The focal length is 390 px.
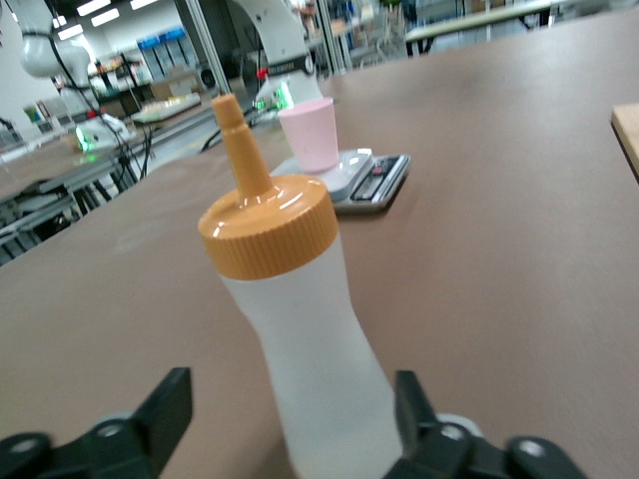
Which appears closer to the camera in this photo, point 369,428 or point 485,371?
point 369,428

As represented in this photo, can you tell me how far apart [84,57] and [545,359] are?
1849 mm

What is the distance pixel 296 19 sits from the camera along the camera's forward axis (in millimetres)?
984

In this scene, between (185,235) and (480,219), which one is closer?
(480,219)

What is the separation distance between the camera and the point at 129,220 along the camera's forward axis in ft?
2.220

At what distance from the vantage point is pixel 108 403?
30.4cm

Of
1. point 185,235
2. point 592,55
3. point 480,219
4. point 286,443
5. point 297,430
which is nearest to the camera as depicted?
point 297,430

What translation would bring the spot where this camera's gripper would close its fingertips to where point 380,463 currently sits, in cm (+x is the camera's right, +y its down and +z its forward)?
(4.1, 5.4, 3.1)

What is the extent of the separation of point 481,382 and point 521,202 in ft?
0.781

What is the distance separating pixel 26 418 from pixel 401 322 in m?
0.315

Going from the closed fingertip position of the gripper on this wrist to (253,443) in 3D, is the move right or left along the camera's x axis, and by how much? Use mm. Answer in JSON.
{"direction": "left", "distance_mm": 33}

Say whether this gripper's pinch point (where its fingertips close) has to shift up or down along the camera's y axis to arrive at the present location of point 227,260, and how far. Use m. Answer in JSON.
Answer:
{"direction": "up", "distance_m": 0.053}

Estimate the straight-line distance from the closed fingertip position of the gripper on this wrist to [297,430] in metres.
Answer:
0.036

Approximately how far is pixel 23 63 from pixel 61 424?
162.1 centimetres

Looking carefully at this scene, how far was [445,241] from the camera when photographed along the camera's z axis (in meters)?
0.378

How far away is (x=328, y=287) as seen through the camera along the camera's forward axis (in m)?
0.148

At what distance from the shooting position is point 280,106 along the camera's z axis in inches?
42.29

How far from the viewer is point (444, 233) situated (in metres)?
0.391

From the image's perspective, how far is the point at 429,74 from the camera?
1.120 meters

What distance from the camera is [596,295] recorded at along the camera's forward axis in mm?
274

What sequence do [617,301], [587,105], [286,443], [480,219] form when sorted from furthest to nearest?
[587,105]
[480,219]
[617,301]
[286,443]

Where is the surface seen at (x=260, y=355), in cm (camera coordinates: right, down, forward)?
(-4.9, 9.2, 30.8)

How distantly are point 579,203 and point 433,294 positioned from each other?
19.1 centimetres

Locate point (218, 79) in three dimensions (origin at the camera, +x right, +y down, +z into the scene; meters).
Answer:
(-0.557, -0.869, 2.065)

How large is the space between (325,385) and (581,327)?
0.192m

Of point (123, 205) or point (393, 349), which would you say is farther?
point (123, 205)

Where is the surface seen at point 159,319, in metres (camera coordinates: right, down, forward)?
(-0.164, 0.079, 0.387)
